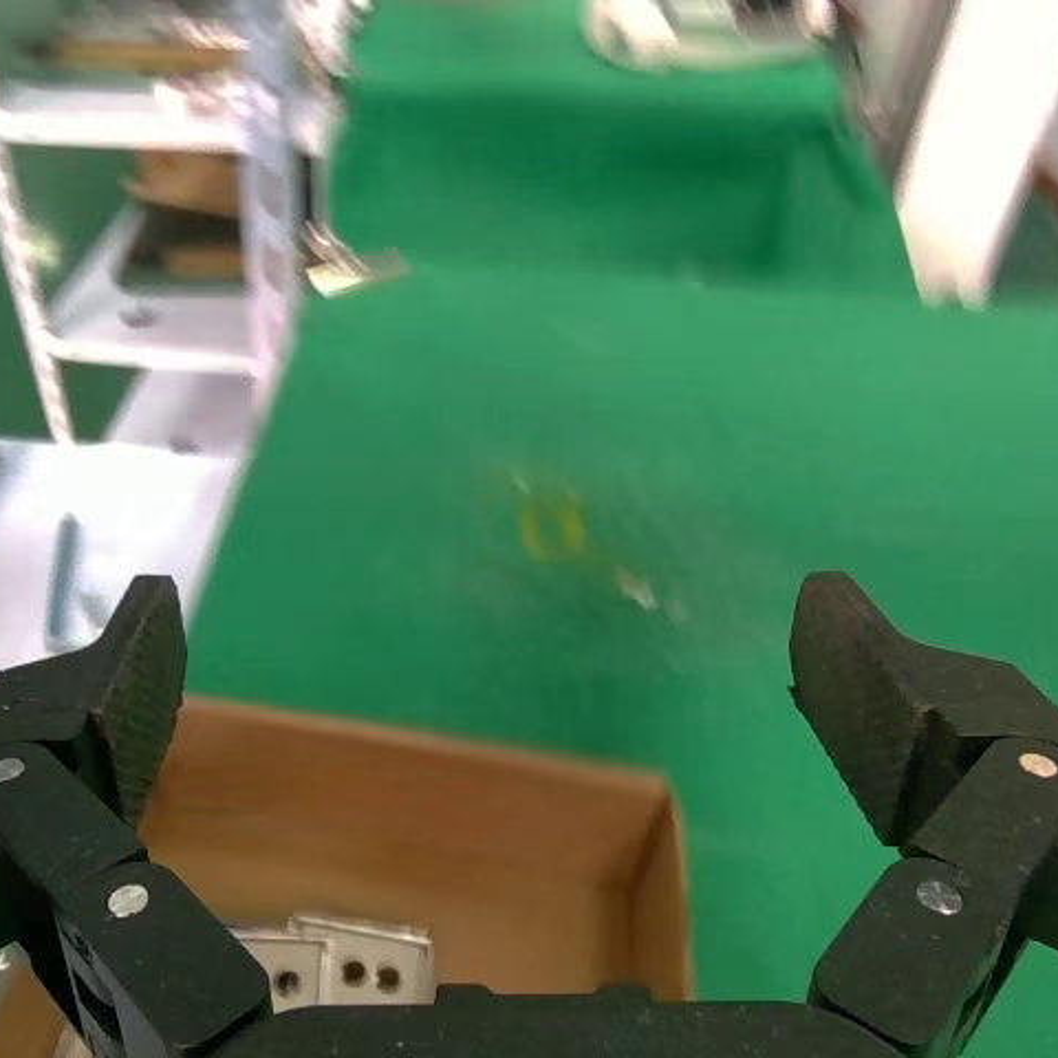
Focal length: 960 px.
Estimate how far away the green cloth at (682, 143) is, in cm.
111.5
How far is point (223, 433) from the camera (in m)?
1.737
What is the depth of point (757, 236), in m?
1.156
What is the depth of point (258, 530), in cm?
45.3
